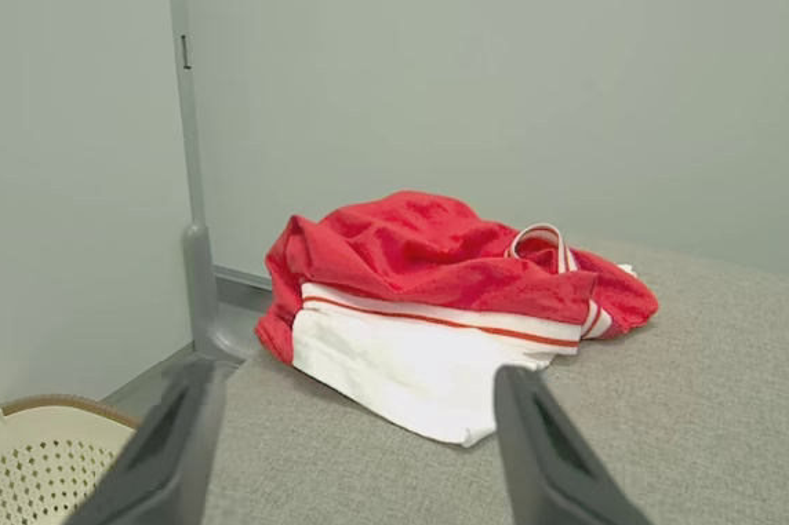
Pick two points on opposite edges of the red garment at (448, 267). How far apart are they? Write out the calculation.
Actual size ~ 20.0 cm
Edge pixels: (272, 282), (598, 256)
Apparent size = sqrt((598 - 272)**2 + (282 - 256)**2) = 327 px
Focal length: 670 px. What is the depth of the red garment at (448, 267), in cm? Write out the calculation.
Distance = focal length * actual size / apparent size = 670 * 20.0 / 327 = 41.0 cm
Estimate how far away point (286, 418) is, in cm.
34.5
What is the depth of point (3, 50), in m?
0.564
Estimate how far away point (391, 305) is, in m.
0.388
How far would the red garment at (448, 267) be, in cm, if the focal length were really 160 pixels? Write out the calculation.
Distance = focal length * actual size / apparent size = 160 * 20.0 / 327 = 9.8 cm
